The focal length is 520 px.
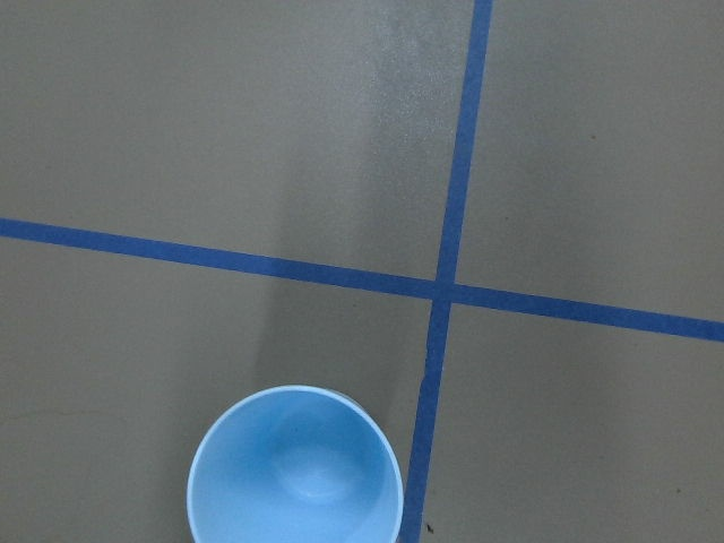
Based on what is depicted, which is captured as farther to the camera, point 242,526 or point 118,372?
point 118,372

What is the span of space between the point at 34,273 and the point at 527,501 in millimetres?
284

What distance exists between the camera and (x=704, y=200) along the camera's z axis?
27.2 cm

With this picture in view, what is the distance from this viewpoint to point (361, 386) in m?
0.268

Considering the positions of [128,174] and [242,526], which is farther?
[128,174]

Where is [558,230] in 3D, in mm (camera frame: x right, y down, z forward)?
(103, -21, 273)

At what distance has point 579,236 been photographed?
0.893 ft

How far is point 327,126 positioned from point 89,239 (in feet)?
0.468

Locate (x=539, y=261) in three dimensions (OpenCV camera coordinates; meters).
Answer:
(0.092, -0.004, 0.272)

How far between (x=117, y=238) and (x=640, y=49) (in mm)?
302

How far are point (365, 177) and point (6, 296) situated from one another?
20.5 centimetres

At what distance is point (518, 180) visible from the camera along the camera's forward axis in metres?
0.277

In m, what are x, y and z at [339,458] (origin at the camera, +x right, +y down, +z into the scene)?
(-0.011, 0.095, 0.262)

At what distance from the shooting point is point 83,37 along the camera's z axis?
29.6 centimetres

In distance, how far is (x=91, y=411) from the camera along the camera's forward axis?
27.2 cm

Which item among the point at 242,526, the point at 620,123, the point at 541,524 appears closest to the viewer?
the point at 242,526

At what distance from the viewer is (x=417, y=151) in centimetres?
28.1

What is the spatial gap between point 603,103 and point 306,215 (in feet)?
0.559

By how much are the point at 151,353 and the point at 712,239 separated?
0.299 m

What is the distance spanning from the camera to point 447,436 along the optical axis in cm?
26.4

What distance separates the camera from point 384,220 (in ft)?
0.910

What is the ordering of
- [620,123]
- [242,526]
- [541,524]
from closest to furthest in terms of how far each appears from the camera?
[242,526] < [541,524] < [620,123]

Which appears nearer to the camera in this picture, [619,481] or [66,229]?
[619,481]
